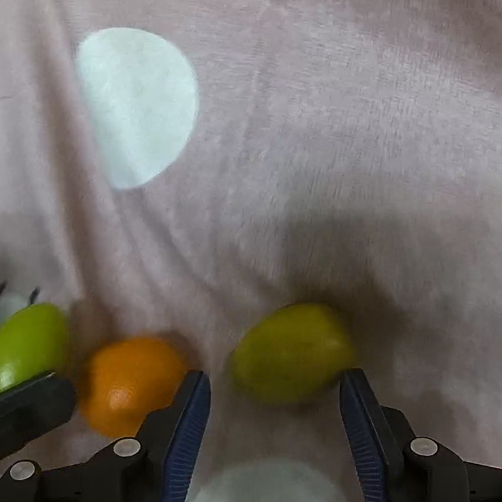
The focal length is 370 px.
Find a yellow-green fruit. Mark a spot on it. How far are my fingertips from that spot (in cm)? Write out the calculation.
Where the fingertips would meet: pixel (280, 384), depth ≈ 12.9 cm
Yellow-green fruit: pixel (297, 352), depth ≈ 11.1 cm
Forward = object depth - fingertip depth = 11.1 - 12.9 = -1.8 cm
Right of the fingertips ≈ 0.5 cm
Down from the fingertips ≈ -1.5 cm
Straight-line distance = sqrt(forward^2 + right^2 + down^2) = sqrt((-1.8)^2 + 0.5^2 + (-1.5)^2) = 2.4 cm
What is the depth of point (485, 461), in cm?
9.8
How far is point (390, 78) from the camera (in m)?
0.12
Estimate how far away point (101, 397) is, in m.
0.12
